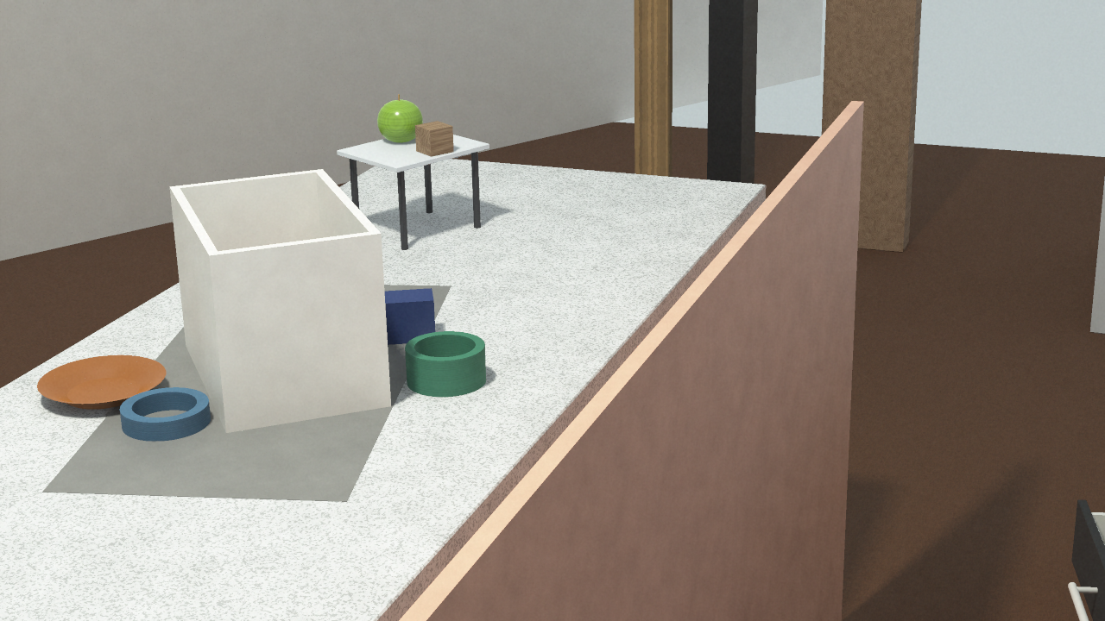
Operator: camera to point (x=575, y=210) distance pls
Robot: 2.82m
Operator: Estimate the distance from the camera to the block @ (x=408, y=314).
Robot: 2.27m
Operator: Tell me the distance from the viewpoint to point (x=118, y=439).
Robot: 2.02m
